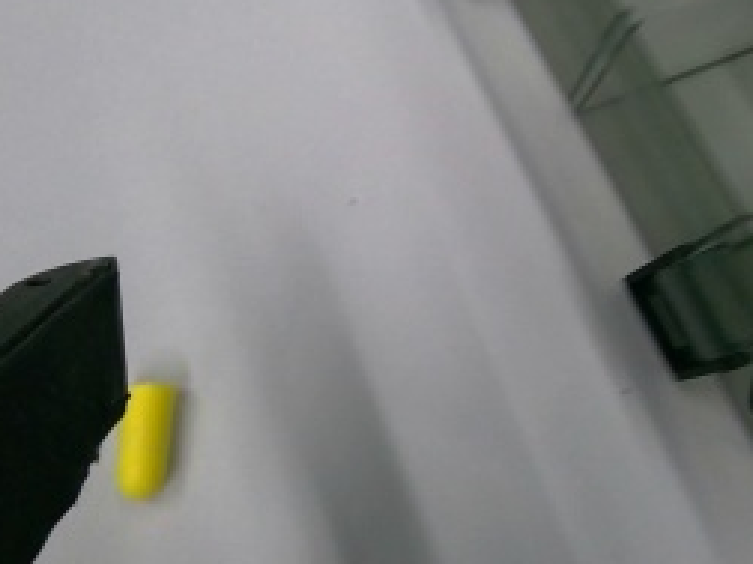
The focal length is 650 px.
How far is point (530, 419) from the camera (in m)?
0.151
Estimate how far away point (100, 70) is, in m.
0.178
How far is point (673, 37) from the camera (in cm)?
14.9
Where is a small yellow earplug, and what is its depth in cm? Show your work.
Position in the image: (147, 425)
Edges: (137, 500), (152, 384)
Apparent span = √((152 - 137)² + (500 - 384)²) = 117 px
Real span ≈ 2.5 cm
Distance from the camera = focal length × real span / apparent span = 650 × 2.5 / 117 = 13.9 cm
